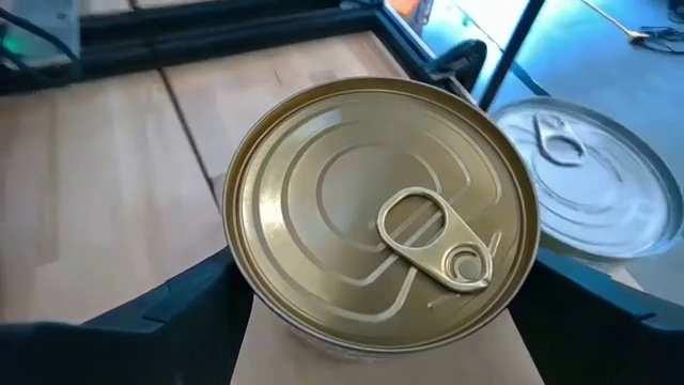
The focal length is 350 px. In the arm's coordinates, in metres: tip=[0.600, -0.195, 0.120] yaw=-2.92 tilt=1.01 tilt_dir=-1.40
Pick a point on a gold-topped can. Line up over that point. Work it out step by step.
Gold-topped can: at (379, 214)
Where the gripper would land: (380, 251)
Offset right in the image ≈ -0.004 m
Offset up in the image ≈ -0.004 m
Image right, in the arm's axes = (cos(yaw), sin(yaw)) = (cos(-2.92), sin(-2.92)) = (-0.976, -0.220)
Image up, in the arm's axes = (-sin(yaw), cos(yaw)) = (0.220, -0.976)
Move = offset right × image right + offset up × image up = -0.004 × (-0.976, -0.220) + (-0.004) × (0.220, -0.976) = (0.003, 0.005) m
New position = tip + move = (0.600, -0.195) + (0.003, 0.005) = (0.603, -0.190) m
Length of the move = √(0.003² + 0.005²) = 0.006 m
Lined up before moving (within 0.02 m)? 0.006 < 0.02, so yes
